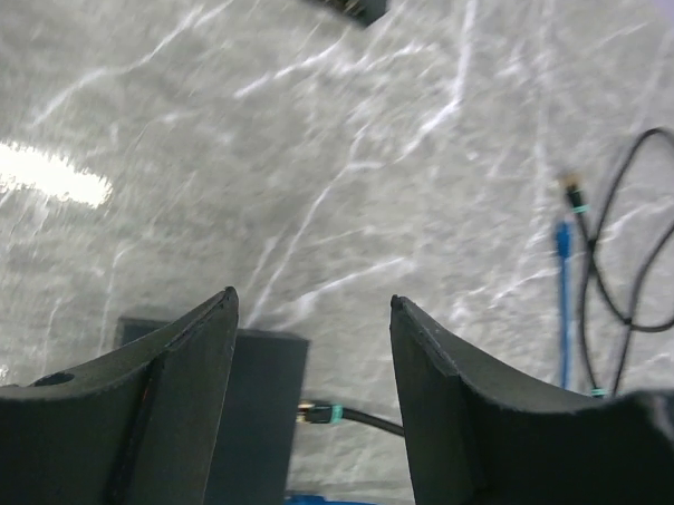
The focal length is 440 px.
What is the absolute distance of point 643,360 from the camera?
1.666 feet

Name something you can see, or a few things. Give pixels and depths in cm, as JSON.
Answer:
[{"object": "teal boot", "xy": [337, 414], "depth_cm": 26.9}, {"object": "loose blue plug", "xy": [560, 240], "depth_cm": 40.7}, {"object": "switch", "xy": [251, 410], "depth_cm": 23.1}]

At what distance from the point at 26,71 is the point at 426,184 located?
0.818ft

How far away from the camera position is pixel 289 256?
0.269 metres

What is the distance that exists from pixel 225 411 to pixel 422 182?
8.12 inches

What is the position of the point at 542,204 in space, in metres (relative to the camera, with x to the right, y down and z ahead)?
(0.189, -0.044, 0.401)

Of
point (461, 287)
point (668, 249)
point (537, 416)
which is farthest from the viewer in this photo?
point (668, 249)

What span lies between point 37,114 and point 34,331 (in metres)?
0.102

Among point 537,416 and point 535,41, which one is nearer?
point 537,416

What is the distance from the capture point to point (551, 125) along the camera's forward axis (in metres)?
0.407

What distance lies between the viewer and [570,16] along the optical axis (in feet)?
1.383

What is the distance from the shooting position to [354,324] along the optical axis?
0.294 metres

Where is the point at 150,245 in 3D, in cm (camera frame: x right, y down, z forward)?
(-9.8, -0.3, 22.6)

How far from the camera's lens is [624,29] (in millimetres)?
474

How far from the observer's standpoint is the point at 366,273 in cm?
29.9

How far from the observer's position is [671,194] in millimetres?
537

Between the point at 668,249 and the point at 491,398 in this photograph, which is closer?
the point at 491,398

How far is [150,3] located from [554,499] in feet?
0.871
